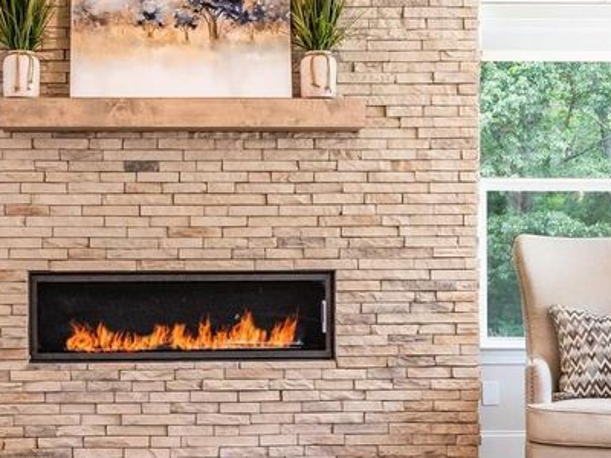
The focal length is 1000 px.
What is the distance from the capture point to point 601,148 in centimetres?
521

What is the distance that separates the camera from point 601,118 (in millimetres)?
5212

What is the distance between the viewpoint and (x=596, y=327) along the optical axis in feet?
14.0

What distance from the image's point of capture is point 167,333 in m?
4.25

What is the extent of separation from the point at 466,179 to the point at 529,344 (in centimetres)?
75

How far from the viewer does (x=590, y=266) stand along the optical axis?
4.50m

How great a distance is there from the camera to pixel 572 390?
4.19m

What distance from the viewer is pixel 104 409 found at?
4.13 m

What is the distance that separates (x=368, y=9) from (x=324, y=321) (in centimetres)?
135

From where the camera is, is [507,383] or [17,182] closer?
[17,182]

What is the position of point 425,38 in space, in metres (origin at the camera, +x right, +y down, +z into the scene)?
(0.50, -0.81, 4.42)

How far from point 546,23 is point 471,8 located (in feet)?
2.83

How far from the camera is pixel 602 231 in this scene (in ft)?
17.1

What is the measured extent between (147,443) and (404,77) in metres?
1.90

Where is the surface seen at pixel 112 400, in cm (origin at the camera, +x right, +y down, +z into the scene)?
(-81, 72, 414)

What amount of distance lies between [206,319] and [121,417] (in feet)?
1.80

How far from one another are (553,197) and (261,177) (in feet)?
5.46

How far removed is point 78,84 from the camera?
4099mm

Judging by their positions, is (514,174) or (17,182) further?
(514,174)

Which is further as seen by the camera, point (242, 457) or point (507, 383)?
point (507, 383)

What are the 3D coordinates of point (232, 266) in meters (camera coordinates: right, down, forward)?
(-0.31, 0.16, 4.26)
